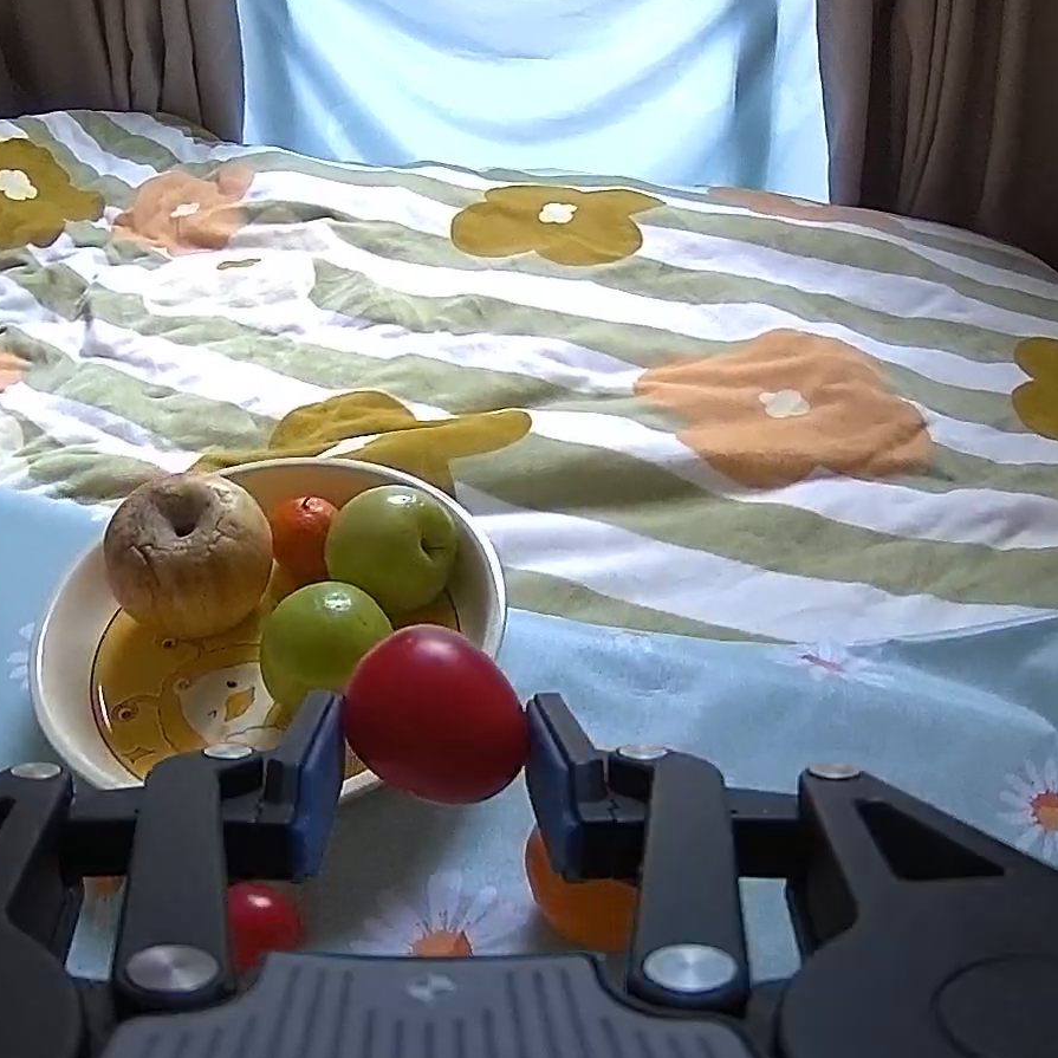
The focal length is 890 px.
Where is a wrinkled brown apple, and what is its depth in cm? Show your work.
Position in the image: (188, 553)
Endpoints: (106, 569), (271, 543)
Span in pixels = √((271 − 106)² + (569 − 543)²) = 167 px
True span ≈ 6.9 cm
Depth = focal length × true span / span in pixels = 890 × 6.9 / 167 = 36.8 cm
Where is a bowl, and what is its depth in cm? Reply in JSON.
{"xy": [64, 654], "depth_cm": 35.4}
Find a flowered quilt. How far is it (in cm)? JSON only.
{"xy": [655, 346], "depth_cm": 89.3}
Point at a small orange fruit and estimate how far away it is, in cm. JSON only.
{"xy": [303, 536], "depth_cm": 39.1}
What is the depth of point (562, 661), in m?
0.363
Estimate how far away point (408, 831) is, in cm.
30.6
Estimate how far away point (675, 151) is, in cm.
144.5
